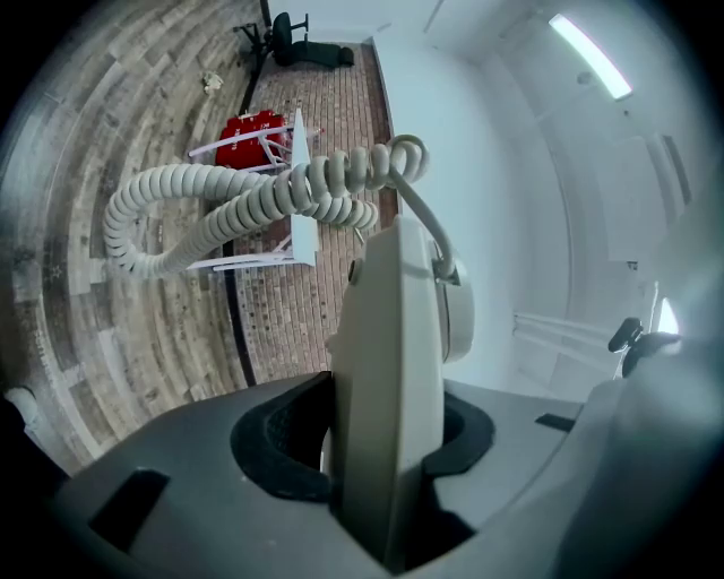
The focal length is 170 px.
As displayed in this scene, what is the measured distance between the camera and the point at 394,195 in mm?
1319

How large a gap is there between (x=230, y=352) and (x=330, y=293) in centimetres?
95.8

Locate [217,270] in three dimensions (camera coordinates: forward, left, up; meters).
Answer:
(1.075, 1.081, 0.129)

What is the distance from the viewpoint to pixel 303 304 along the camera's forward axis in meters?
1.286

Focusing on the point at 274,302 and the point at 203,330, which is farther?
the point at 274,302

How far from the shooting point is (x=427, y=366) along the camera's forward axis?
2.63 inches

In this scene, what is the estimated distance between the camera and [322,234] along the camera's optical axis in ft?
4.130

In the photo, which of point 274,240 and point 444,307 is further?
point 274,240

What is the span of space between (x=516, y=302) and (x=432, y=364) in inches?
87.02

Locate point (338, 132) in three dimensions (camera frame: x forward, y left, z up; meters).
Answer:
(1.182, 0.190, 1.349)

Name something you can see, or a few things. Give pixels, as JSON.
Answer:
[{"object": "handset", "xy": [390, 329]}]

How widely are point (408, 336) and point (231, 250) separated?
5.042 feet

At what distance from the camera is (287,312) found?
1274 mm

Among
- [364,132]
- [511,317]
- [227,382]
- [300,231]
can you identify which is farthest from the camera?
[511,317]

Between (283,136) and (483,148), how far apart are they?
191.7 centimetres

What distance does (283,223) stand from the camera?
1194 millimetres

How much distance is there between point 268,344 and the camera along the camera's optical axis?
1.279 m

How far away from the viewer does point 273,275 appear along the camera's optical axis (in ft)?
4.019
